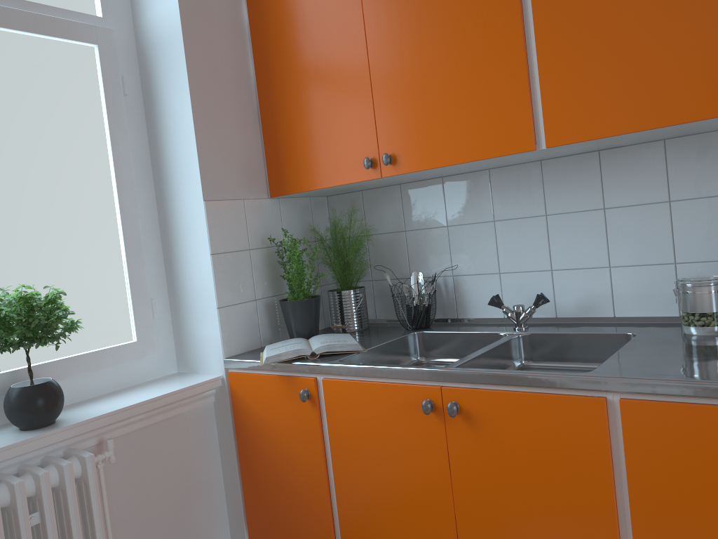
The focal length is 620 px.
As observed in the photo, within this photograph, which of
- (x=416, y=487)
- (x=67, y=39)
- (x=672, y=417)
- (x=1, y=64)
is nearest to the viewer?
(x=672, y=417)

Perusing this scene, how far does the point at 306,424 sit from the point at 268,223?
799mm

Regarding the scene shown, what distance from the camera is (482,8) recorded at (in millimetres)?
1774

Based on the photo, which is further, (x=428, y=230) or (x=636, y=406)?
(x=428, y=230)

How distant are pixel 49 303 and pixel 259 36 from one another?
1221 millimetres

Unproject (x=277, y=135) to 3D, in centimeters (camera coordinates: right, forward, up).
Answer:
(-23, 231, 47)

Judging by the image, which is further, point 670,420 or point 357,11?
point 357,11

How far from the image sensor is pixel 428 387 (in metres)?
1.65

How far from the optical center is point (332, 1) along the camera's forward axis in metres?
2.09

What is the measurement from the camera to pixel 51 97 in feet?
6.56

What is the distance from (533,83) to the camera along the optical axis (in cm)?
172

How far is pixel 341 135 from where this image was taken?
2.13 meters

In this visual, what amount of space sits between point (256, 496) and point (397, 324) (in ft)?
2.71

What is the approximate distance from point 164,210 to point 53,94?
0.52 m

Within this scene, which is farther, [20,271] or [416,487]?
[20,271]

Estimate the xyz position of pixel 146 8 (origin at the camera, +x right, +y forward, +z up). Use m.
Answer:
(-0.69, 2.21, 0.90)

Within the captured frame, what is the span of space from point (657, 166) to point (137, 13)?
72.1 inches

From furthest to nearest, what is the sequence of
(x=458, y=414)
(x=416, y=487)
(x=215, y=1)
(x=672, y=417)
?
(x=215, y=1), (x=416, y=487), (x=458, y=414), (x=672, y=417)

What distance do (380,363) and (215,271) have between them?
65 cm

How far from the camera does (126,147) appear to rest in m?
2.19

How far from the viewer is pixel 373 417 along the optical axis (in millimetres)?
1780

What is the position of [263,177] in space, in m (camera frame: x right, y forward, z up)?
(-0.29, 2.37, 0.32)

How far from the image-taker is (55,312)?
67.4 inches
